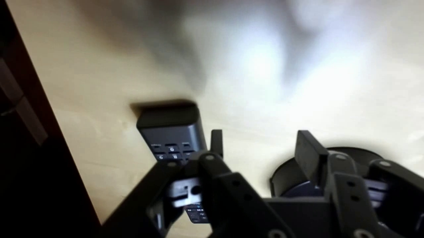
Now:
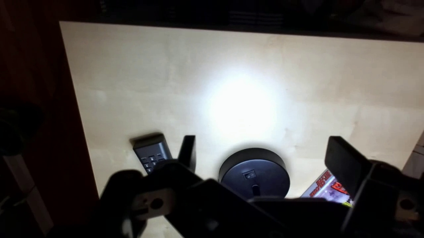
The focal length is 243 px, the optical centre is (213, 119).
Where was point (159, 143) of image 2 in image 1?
[190, 126]
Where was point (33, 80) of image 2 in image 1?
out of view
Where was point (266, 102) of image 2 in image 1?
out of view
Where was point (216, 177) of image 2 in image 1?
[268, 176]
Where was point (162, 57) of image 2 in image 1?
out of view
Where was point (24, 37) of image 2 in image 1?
out of view
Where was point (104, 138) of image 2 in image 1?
[82, 95]
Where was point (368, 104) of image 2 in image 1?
out of view
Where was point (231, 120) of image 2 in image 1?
[339, 101]
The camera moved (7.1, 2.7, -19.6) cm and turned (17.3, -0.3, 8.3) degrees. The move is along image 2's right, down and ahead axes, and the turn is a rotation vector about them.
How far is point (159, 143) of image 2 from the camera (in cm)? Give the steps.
Same point in image 1: (190, 126)
Lens distortion: small
Without the rotation = (190, 126) rotated by (-17.3, 0.3, -8.3) degrees = (197, 206)
Shift in y = 206 − 143 = 63 px
Pixels from centre = 206 − 119 = 87 px
Depth = (focal length × move down − pixels from centre × move ahead) / shift = (243 × 2.7 − 87 × (-19.6)) / 63 = (656.1 − (-1705.2)) / 63 = 2361.3 / 63 = 37.5 cm
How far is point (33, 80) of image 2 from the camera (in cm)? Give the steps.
Same point in image 1: out of view, so can't triangulate
Depth by eye ≈ 136.2 cm
